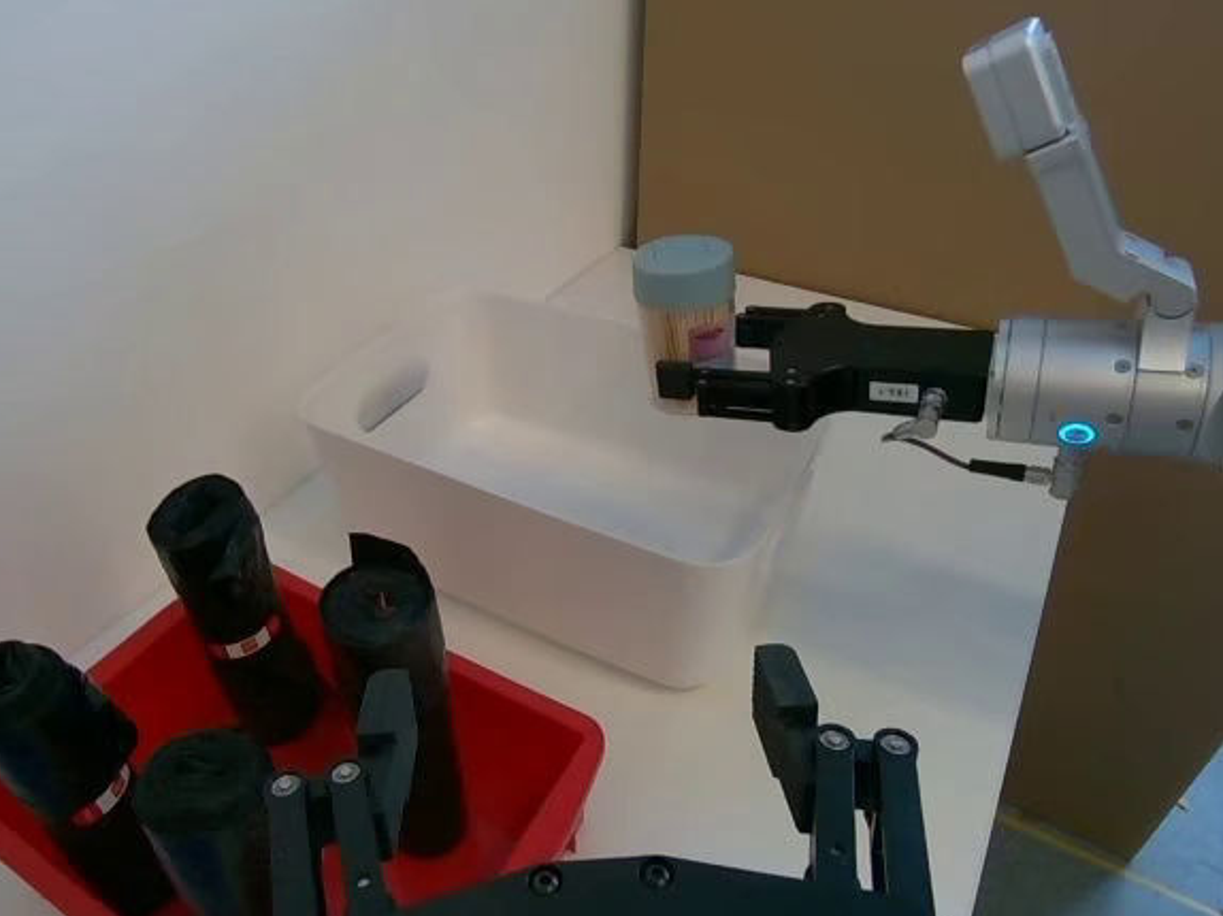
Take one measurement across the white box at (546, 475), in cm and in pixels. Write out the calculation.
Real size ≈ 21.9 cm
Endpoints: (488, 610), (614, 321)
Size in the image = √((614 − 488)² + (610 − 321)²) = 315 px
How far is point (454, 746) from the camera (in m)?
0.374
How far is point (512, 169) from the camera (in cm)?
75.6
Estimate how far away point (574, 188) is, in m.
0.856
